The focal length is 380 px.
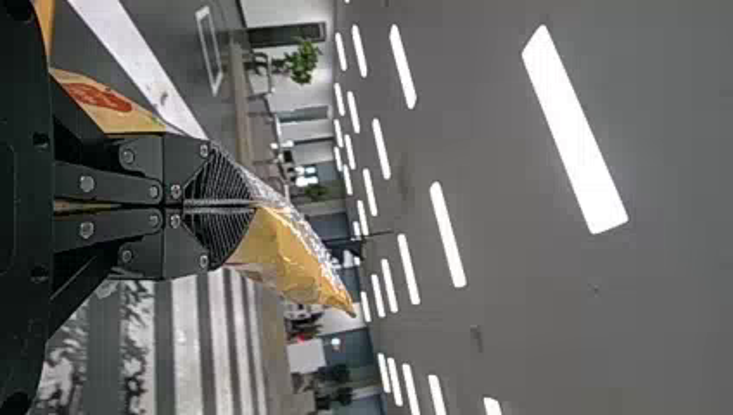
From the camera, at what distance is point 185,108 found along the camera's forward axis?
3979mm

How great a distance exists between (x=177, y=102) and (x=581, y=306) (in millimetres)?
3915

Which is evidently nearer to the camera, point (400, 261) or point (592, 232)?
point (592, 232)

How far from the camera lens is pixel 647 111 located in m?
1.680

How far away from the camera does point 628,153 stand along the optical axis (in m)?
1.809

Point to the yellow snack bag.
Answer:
[289, 260]

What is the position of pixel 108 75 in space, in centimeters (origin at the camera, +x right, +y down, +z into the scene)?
(-169.6, -85.7, 243.5)

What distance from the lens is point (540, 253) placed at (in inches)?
104.51

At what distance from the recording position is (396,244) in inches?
293.18

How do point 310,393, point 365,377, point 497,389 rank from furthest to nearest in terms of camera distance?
point 365,377, point 310,393, point 497,389

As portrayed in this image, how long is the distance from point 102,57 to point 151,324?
178.1cm

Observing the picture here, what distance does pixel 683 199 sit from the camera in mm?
1568

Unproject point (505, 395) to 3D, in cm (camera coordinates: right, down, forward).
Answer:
(132.0, 180.4, 353.9)

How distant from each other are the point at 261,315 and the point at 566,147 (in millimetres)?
5631

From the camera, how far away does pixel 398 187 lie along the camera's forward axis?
659.9 cm

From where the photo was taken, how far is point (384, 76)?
21.402 feet

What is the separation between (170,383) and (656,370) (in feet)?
9.731

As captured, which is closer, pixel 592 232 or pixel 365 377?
pixel 592 232
